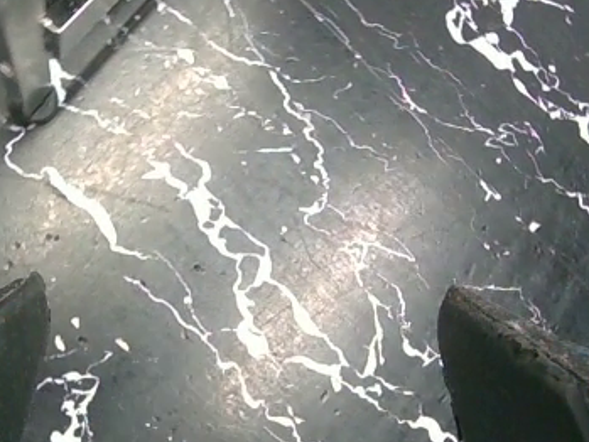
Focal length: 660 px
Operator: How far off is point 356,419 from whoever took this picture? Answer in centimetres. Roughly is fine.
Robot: 34
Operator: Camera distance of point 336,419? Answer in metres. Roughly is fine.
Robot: 0.34
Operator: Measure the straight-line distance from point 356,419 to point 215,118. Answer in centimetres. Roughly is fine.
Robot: 17
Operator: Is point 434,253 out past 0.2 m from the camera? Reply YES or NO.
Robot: YES
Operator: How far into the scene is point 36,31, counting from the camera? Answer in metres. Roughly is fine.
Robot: 0.23
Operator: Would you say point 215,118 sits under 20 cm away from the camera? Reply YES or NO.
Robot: NO
